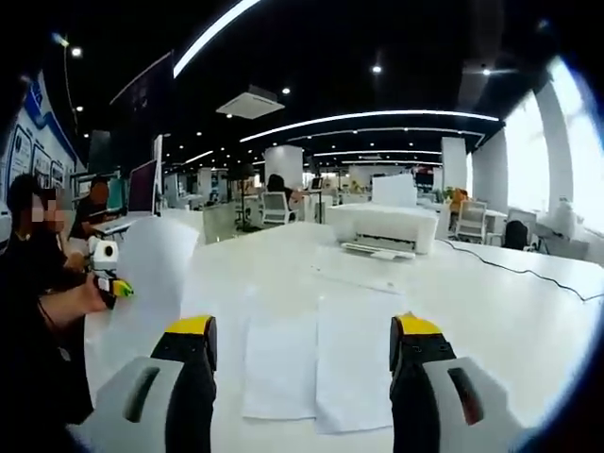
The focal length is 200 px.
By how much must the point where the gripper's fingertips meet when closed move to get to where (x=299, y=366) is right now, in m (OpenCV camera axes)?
(-0.015, 0.128, 0.093)

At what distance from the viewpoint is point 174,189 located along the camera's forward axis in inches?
124.13

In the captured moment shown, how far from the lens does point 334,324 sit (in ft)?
1.02

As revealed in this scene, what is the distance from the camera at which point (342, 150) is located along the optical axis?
17.737ft

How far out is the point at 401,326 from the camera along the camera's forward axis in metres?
0.09

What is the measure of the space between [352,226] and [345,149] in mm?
5287

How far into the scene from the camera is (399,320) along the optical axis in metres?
0.09

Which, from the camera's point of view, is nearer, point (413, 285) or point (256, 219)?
point (413, 285)

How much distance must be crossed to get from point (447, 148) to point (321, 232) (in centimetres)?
545.4

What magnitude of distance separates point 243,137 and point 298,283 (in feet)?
18.27

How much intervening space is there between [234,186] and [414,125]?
508.6 centimetres

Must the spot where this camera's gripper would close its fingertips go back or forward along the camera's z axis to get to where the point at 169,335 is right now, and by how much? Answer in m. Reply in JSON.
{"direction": "back", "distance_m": 0.058}

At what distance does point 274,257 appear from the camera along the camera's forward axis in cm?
65.0

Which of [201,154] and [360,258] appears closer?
[360,258]

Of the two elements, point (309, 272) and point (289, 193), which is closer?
point (309, 272)

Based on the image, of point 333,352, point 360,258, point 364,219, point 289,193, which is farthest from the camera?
point 289,193

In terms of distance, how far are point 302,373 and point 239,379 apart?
8.3 cm

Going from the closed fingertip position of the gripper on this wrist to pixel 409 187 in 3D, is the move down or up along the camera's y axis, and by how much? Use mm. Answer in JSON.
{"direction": "up", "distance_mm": 259}

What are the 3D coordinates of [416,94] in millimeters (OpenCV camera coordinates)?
(2105, -2489, 2591)

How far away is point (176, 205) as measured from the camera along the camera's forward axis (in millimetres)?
3084

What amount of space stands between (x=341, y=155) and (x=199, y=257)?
5453 mm

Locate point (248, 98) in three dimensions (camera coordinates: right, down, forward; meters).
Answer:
(-0.886, -2.154, 2.672)

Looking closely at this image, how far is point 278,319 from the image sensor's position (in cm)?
33.0

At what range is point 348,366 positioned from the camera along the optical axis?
21.5cm

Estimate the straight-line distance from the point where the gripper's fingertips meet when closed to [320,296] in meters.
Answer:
0.29

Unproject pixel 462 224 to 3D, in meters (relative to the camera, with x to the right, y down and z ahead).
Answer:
(2.392, -0.080, 2.261)

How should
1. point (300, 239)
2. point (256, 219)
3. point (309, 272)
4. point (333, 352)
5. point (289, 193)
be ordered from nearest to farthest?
1. point (333, 352)
2. point (309, 272)
3. point (300, 239)
4. point (289, 193)
5. point (256, 219)
